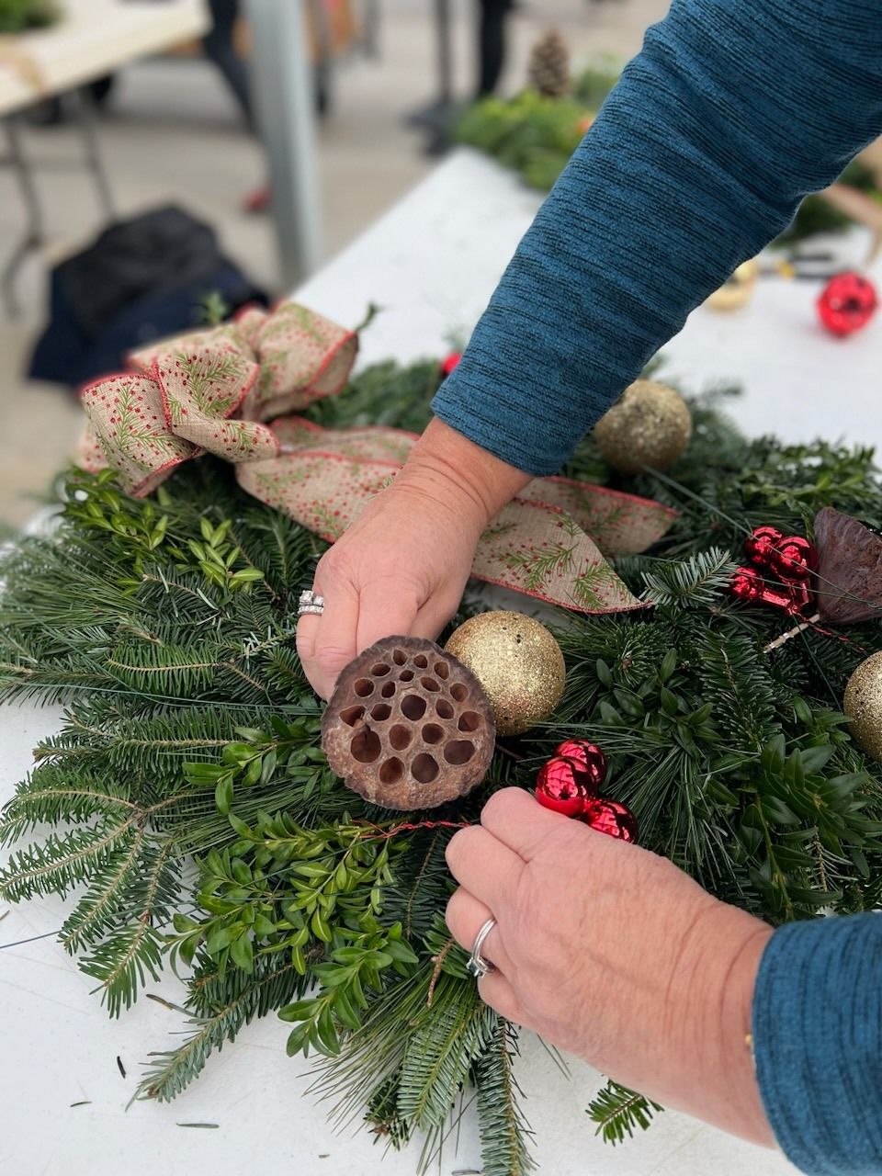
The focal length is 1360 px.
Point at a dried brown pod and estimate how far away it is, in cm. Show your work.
Position in the image: (408, 726)
Opposite edges: (345, 667), (473, 786)
Span in the image = sqrt((473 - 345)^2 + (786 - 667)^2) = 175 px
Real span: about 8.3 cm
Depth = focal length * real span / span in the image = 1360 * 8.3 / 175 = 64.5 cm
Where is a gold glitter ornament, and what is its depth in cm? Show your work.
Position in the image: (512, 667)
Opposite edges: (478, 616), (546, 718)
Span in the image = sqrt((546 - 478)^2 + (718 - 616)^2) = 123 px
Real span: about 6.3 cm
Depth = focal length * real span / span in the image = 1360 * 6.3 / 123 = 69.7 cm
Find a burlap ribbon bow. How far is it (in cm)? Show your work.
Position in the image: (336, 462)
Opposite edges: (106, 378), (633, 551)
Span in the image = sqrt((633 - 106)^2 + (551 - 378)^2) = 555 px
Real span: about 32.9 cm
Depth = focal length * real span / span in the image = 1360 * 32.9 / 555 = 80.6 cm
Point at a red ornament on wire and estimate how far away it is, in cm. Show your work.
Position in the image: (582, 788)
Opposite edges: (553, 756), (629, 840)
Span in the image = sqrt((629 - 553)^2 + (840 - 756)^2) = 113 px
Real span: about 5.4 cm
Depth = focal length * real span / span in the image = 1360 * 5.4 / 113 = 65.0 cm
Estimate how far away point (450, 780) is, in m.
0.640
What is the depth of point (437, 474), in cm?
72.7
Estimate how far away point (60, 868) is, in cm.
67.3
